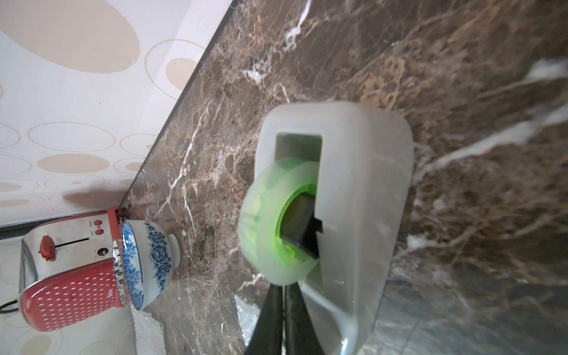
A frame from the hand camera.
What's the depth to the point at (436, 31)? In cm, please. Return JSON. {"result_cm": 8.3}
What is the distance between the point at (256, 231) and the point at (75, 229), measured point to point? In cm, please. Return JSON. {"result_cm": 65.7}
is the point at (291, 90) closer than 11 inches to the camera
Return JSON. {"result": true}
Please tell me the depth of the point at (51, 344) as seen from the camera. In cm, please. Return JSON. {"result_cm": 59.7}
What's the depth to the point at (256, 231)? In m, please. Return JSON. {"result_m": 0.074}
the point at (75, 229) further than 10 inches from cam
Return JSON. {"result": true}
